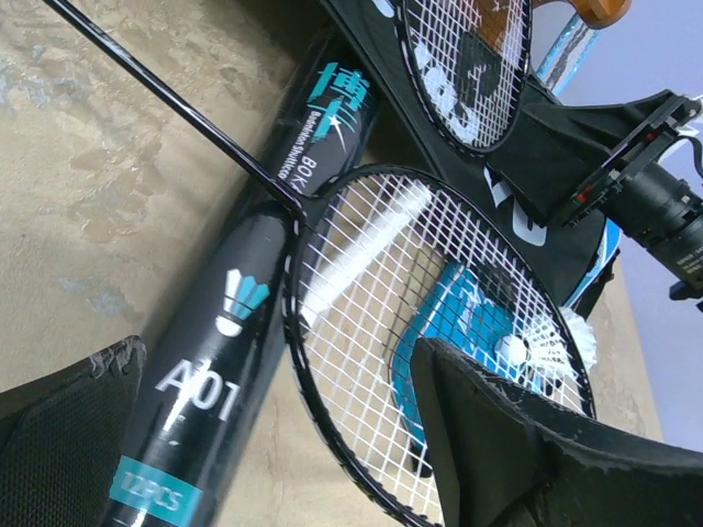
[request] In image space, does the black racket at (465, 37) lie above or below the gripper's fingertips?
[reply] Above.
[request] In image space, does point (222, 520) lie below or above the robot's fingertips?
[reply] Below.
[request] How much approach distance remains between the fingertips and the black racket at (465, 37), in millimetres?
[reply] Approximately 283 millimetres.
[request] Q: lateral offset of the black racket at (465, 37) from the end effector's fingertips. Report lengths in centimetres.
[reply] 12.3 centimetres right.
